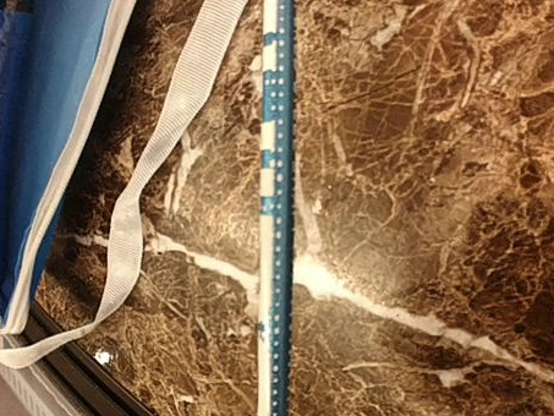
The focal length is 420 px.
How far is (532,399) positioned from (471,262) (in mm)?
48

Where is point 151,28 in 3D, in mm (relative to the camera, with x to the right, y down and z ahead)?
(-55, -80, 170)

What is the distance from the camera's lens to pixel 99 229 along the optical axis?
0.659 ft

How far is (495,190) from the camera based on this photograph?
0.11 meters

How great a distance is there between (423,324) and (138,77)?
0.15 meters

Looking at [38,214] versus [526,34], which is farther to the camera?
[38,214]

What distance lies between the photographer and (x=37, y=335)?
0.853 ft

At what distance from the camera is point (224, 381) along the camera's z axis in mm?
165

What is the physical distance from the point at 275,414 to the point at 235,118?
10.3cm

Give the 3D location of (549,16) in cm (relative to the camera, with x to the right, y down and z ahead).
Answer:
(7.5, -5.4, 9.2)

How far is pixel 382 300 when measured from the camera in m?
0.13

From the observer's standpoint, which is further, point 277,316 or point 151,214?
point 151,214

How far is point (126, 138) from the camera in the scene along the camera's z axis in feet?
0.60

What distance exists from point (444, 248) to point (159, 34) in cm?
14.2

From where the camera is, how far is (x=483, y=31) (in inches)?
4.04

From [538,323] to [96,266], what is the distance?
0.658 feet

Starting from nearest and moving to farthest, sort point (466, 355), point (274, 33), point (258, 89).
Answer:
point (274, 33)
point (466, 355)
point (258, 89)

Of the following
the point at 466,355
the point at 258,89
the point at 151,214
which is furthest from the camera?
the point at 151,214

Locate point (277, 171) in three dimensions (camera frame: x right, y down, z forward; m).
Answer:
(0.000, -0.007, 0.083)

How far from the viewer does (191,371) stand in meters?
0.17

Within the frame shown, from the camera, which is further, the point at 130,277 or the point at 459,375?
the point at 130,277

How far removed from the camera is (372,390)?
0.13 metres

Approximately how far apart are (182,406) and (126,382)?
0.04 m
